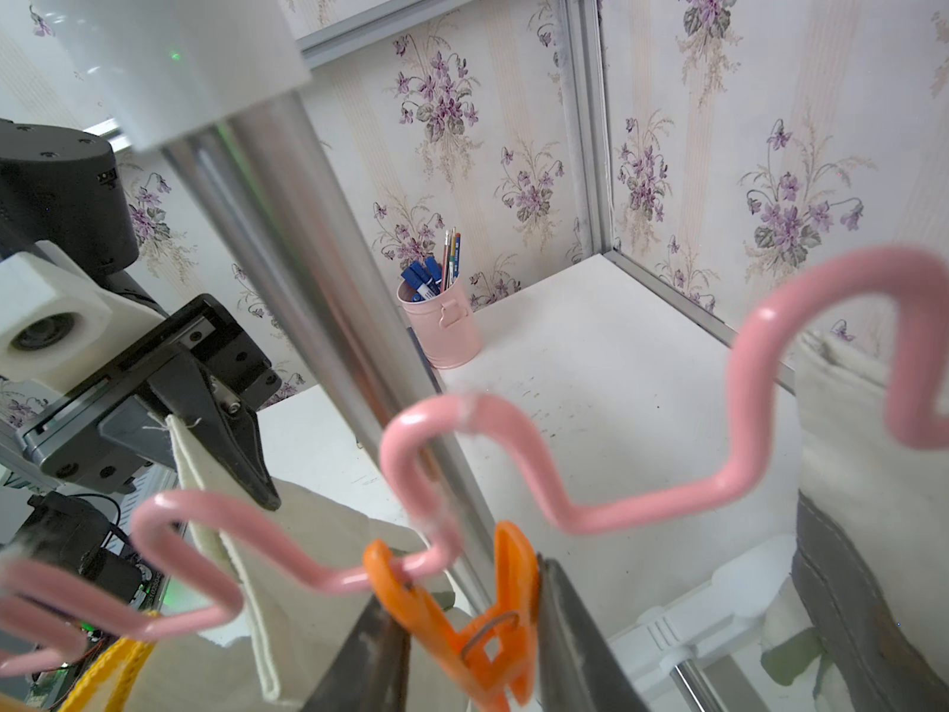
Is the orange clip near (518,619) sitting left or right of the fingertips? Right.
How far does the orange clip near (518,619) lie from the point of view of this shot? Roughly is fine. 9cm.
